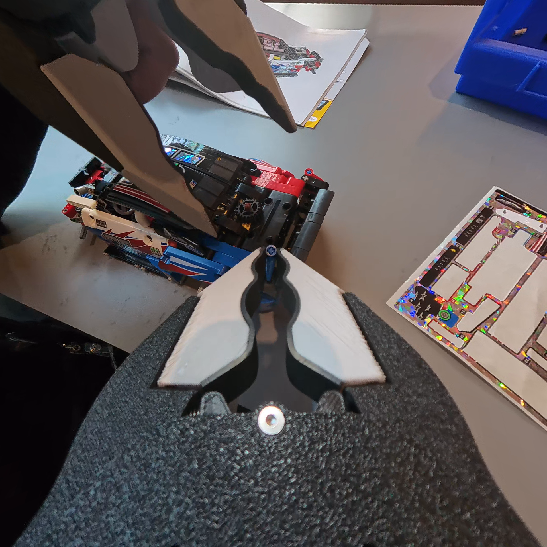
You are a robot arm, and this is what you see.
Could you check if pixel (x=124, y=106) is closer to the camera than 6 cm? Format: JSON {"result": false}
Quick check: how far is pixel (x=306, y=230) from pixel (x=446, y=539) (centimeters)? Format: JSON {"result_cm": 15.0}
What's the z-distance of pixel (x=39, y=351) from the camera (centimeters)? Format: JSON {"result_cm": 22.4}
Which of these two is further from the camera: pixel (x=319, y=68), pixel (x=490, y=379)? Format: JSON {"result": "pixel (x=319, y=68)"}
Depth-wise, pixel (x=236, y=269) or pixel (x=306, y=230): which comes first? Format: JSON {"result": "pixel (x=236, y=269)"}
How far into the scene is pixel (x=446, y=539), counting from the camera (centimeters)? Format: JSON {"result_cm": 3.7}
What is the direct line distance between pixel (x=490, y=379) and pixel (x=236, y=269) (centimeters)? Format: JSON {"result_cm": 19.1}
